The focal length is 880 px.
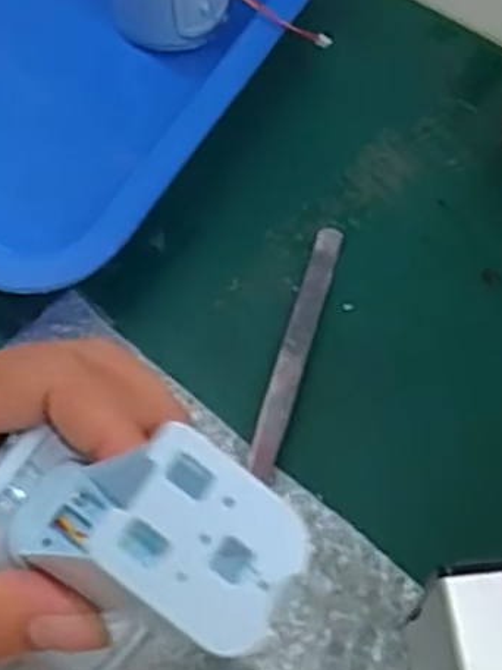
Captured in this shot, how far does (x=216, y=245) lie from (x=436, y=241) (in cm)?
8.6

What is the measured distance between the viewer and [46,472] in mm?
231

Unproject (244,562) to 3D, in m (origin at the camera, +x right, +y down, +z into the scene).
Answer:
(-0.001, 0.036, 0.150)

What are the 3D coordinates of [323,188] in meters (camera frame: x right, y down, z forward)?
(0.029, -0.059, 0.350)

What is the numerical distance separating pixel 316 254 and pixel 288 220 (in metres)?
0.020

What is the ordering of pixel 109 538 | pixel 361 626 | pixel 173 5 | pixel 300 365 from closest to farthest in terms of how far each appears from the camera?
pixel 109 538
pixel 361 626
pixel 300 365
pixel 173 5

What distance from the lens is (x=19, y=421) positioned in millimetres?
233

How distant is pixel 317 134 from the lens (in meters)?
0.350

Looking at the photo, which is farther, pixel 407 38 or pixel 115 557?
pixel 407 38

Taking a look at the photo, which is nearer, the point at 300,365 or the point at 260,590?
the point at 260,590

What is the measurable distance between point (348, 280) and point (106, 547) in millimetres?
206

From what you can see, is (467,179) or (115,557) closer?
(115,557)

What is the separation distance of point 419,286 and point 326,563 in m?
0.111

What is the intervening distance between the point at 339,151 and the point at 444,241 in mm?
56

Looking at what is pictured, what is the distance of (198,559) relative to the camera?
0.147 metres

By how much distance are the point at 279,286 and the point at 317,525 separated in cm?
9.0

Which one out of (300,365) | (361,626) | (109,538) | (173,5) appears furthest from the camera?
(173,5)

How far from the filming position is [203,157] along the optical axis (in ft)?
1.068

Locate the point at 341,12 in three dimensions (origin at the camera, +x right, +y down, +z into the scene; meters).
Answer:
(0.039, -0.137, 0.360)

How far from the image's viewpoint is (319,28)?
1.153 ft

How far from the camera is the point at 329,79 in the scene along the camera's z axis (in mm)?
353

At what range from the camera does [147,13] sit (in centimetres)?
36.0

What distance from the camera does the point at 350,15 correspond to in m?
0.361
